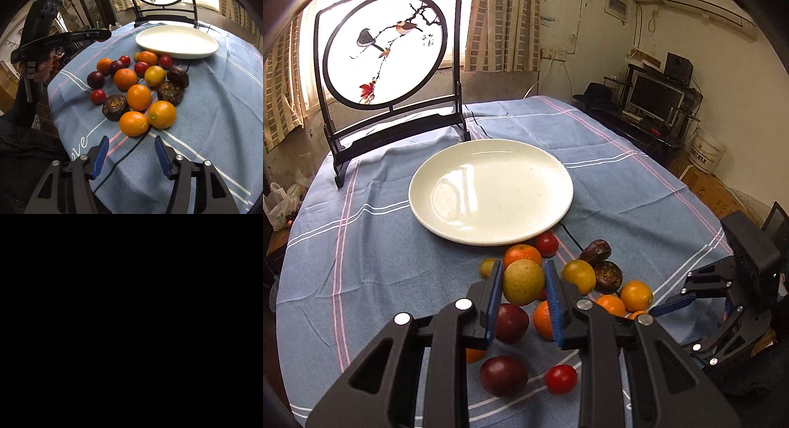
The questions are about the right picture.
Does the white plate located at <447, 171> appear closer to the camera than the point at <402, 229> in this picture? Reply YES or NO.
NO

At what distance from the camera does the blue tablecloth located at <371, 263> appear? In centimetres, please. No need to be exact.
It's about 21 cm away.

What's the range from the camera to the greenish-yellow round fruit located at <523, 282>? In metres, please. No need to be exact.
I'd estimate 0.10 m.

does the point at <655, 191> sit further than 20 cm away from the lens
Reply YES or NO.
YES

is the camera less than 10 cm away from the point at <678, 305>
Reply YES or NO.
NO

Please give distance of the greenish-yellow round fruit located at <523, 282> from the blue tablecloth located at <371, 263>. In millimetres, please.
It comes to 229 mm.

